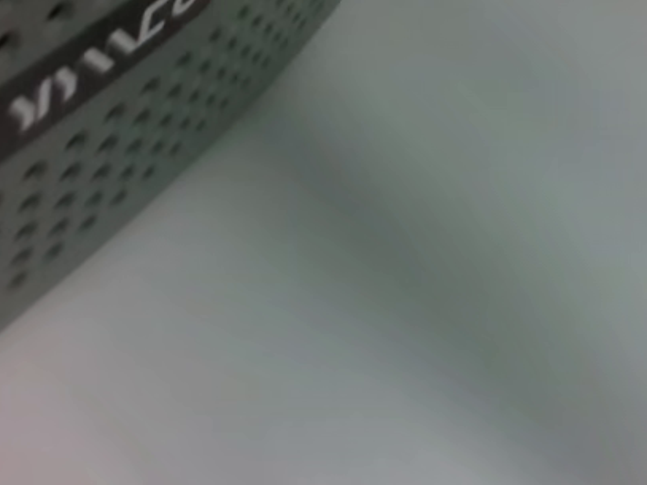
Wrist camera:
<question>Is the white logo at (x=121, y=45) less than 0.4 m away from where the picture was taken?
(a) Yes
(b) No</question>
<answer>(a)</answer>
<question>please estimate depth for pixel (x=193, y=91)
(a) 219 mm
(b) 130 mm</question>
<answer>(a)</answer>
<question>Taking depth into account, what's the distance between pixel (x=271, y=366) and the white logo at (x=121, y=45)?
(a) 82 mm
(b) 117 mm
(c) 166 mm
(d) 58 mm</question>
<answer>(b)</answer>
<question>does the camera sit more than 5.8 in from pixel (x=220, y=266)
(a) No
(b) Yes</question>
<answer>(b)</answer>
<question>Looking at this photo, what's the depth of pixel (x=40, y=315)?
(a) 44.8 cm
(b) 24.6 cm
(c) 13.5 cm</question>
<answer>(b)</answer>
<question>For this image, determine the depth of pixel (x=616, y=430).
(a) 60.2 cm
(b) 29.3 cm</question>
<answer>(b)</answer>
